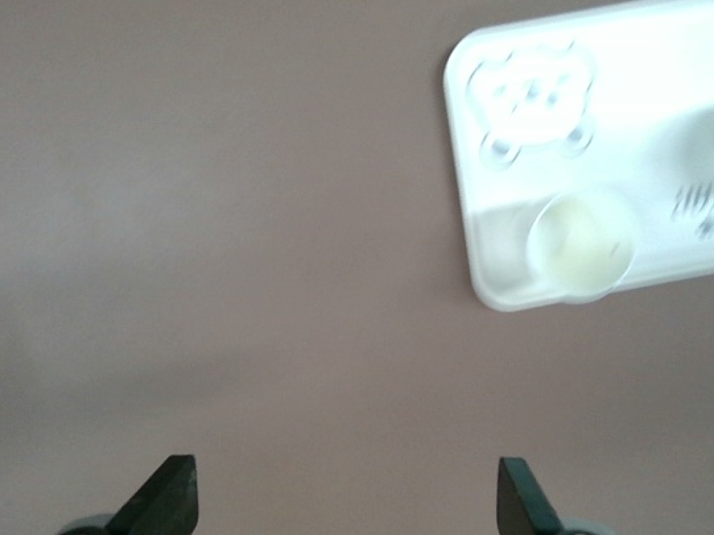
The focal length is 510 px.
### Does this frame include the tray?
yes

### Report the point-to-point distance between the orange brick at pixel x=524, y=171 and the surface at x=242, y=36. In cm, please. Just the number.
not visible

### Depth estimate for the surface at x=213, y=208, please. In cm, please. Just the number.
42.6

